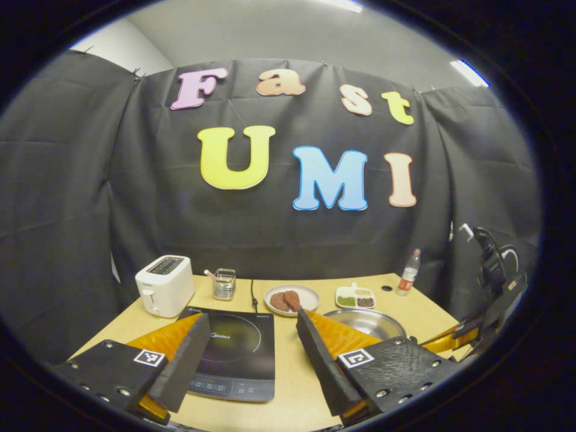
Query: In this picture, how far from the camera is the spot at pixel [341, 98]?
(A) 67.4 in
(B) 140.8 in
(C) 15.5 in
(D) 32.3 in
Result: (D) 32.3 in
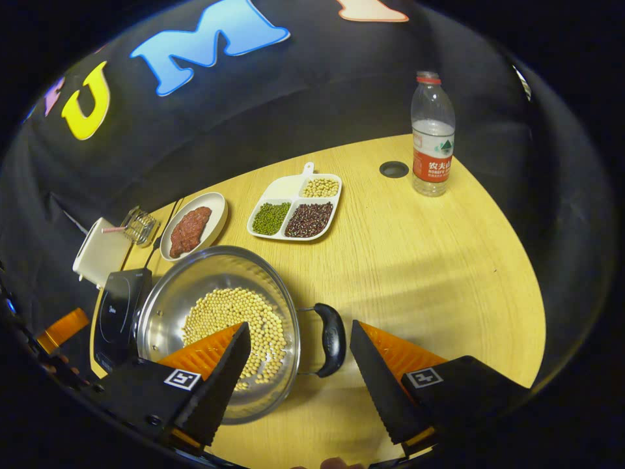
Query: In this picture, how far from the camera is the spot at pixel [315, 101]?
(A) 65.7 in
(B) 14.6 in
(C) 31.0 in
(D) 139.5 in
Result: (B) 14.6 in
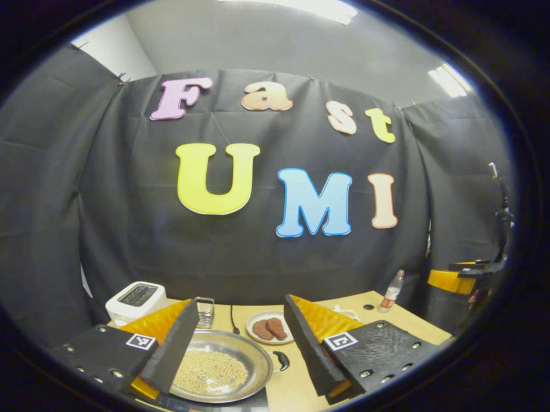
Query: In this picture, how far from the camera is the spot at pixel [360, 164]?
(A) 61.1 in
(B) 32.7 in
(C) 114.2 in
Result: (B) 32.7 in
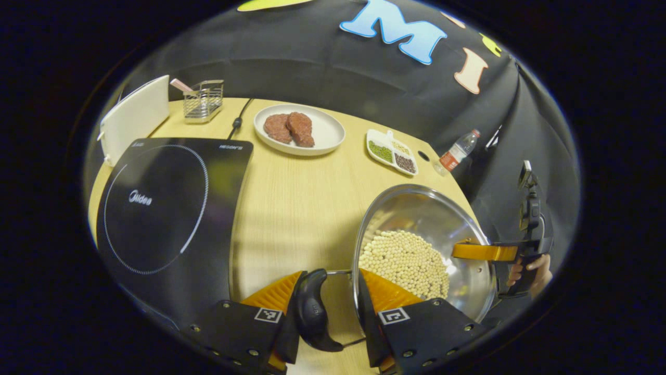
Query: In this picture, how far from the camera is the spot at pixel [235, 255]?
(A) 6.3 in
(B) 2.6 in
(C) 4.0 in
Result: (A) 6.3 in
